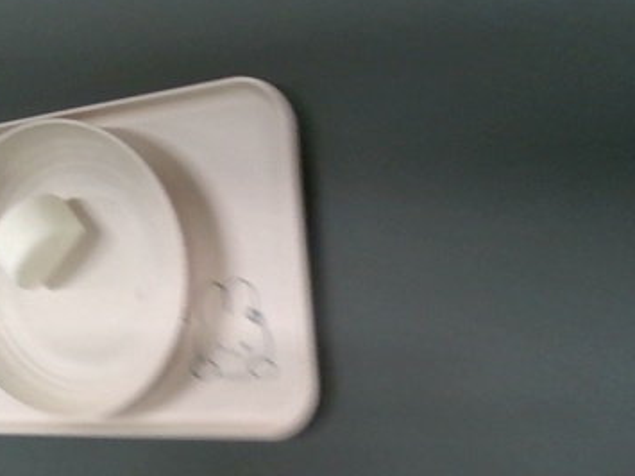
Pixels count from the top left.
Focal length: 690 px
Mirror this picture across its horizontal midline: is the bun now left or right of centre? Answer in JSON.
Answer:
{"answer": "left"}
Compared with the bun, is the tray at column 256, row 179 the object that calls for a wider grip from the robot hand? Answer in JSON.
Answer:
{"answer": "yes"}
